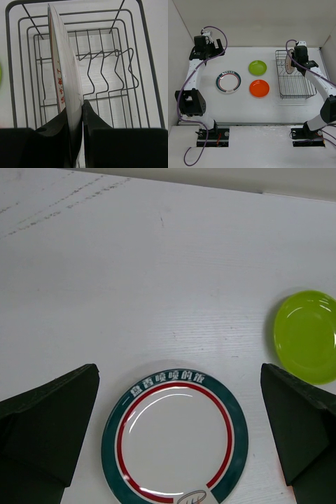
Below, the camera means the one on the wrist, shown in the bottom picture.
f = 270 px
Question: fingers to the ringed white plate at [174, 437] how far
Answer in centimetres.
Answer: 24.9 cm.

